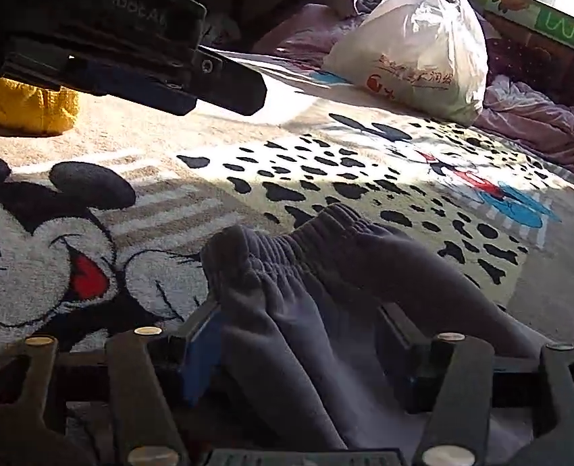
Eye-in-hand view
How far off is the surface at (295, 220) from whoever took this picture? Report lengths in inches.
Approx. 15.2 inches

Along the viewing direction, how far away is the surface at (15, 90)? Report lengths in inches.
Approx. 14.0 inches

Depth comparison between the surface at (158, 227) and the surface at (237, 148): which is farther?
The surface at (237, 148)

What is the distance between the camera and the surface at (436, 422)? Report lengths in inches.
Approx. 2.6 inches

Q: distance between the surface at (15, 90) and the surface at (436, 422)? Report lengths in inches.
Approx. 15.9 inches

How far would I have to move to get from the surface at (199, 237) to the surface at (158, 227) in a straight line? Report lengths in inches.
Approx. 1.1 inches

